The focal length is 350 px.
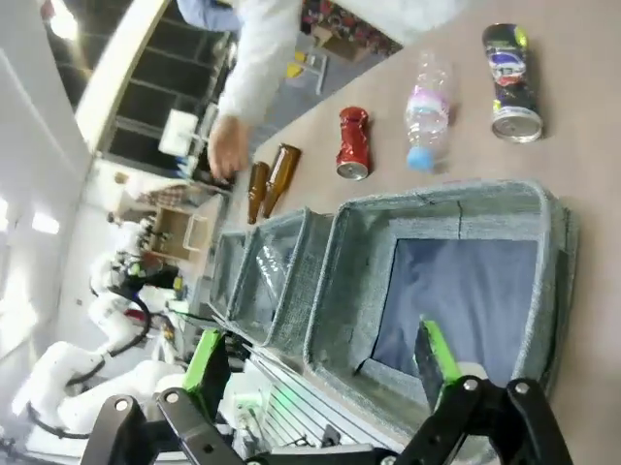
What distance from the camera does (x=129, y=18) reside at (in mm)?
4028

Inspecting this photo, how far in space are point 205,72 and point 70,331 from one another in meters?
4.74

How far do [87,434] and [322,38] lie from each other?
299.7cm

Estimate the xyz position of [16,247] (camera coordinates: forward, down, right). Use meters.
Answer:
(2.731, 0.084, -3.046)

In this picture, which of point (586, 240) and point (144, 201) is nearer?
point (586, 240)

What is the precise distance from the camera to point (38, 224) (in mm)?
3246

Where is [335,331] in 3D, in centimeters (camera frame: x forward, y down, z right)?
(45.3, 12.2, 3.2)

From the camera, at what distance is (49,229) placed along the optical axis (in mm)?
3657

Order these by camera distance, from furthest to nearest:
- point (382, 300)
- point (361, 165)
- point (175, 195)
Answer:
point (175, 195) → point (361, 165) → point (382, 300)

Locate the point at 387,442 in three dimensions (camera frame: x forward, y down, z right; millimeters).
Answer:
(533, 354, 133)

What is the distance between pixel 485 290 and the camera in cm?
31.6

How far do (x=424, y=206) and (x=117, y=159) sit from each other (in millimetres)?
5647

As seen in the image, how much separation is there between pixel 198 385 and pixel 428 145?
39.0cm

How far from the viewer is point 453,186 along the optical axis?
286mm

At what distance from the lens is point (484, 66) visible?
0.38 metres

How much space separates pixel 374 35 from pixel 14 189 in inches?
130.22

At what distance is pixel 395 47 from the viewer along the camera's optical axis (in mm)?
1427

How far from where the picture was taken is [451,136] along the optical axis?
1.349ft

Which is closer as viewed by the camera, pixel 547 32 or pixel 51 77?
pixel 547 32

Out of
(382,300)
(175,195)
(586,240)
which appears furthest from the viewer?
(175,195)

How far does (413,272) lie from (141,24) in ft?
18.52

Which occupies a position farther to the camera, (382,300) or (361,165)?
(361,165)

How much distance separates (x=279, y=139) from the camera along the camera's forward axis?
1.02 meters
